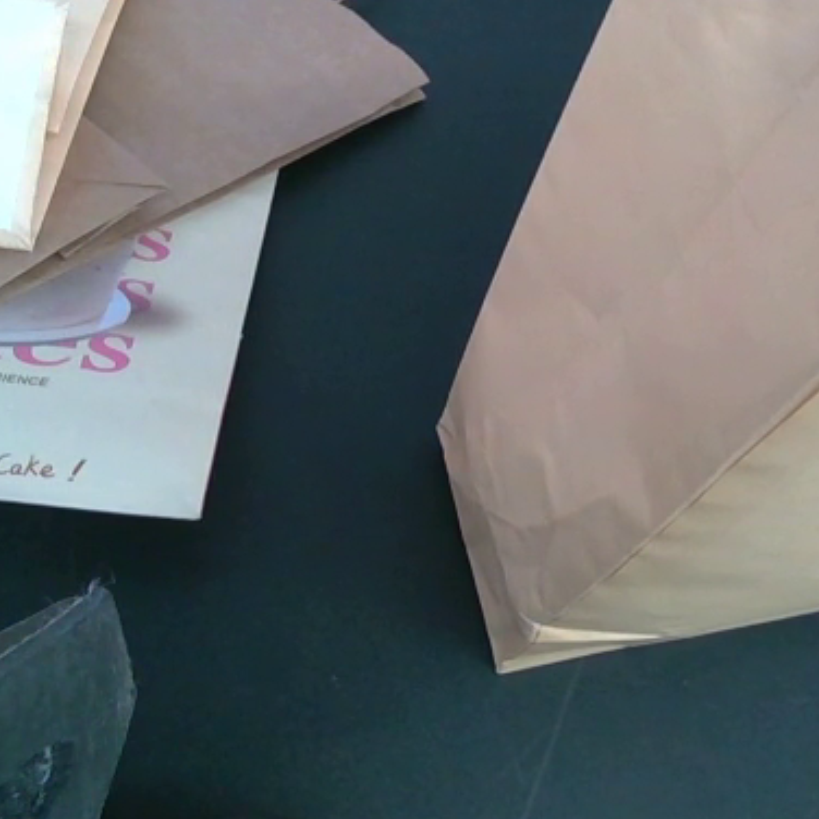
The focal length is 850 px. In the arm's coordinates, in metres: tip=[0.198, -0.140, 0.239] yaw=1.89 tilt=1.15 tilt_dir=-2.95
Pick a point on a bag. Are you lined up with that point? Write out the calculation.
Bag: at (772, 288)
Spot straight below the gripper: below the image
Error right in the image ≈ 0.055 m
Error up in the image ≈ 0.082 m
Image right, in the arm's axes = (cos(yaw), sin(yaw)) = (cos(1.89), sin(1.89)) = (-0.314, 0.949)
Image up, in the arm's axes = (-sin(yaw), cos(yaw)) = (-0.949, -0.314)
Move = error right × image right + error up × image up = 0.055 × (-0.314, 0.949) + 0.082 × (-0.949, -0.314) = (-0.095, 0.026) m
New position = tip + move = (0.198, -0.140) + (-0.095, 0.026) = (0.103, -0.114) m
Length of the move = √((-0.095)² + 0.026²) = 0.098 m
Lined up (within 0.02 m)? 0.098 ≥ 0.02, so no
